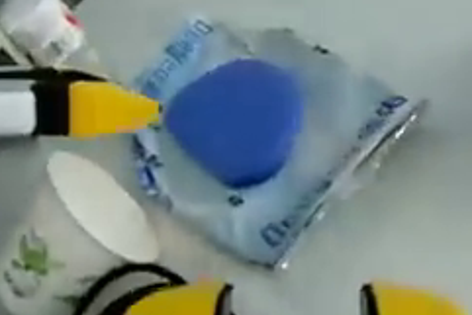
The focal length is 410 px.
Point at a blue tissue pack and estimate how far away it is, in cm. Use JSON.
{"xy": [322, 120], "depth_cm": 20.8}
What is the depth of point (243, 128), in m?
0.227
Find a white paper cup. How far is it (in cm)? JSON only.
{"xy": [83, 227], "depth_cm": 15.9}
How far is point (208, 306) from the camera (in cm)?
9.1
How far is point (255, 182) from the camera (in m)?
0.203
